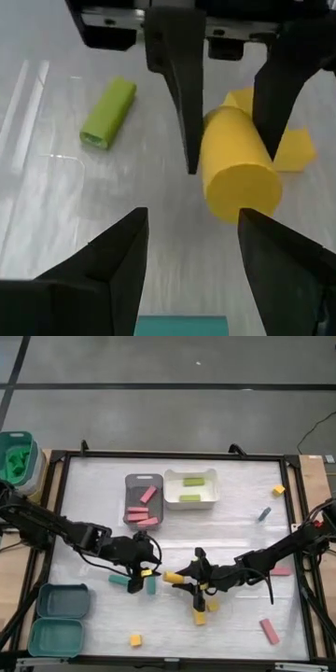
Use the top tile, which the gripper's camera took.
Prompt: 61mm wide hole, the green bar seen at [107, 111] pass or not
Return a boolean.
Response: true

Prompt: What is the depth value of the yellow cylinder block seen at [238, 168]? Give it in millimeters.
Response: 111

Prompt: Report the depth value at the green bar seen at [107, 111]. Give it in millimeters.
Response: 267

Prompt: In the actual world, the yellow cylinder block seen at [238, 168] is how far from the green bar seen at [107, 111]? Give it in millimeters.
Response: 180

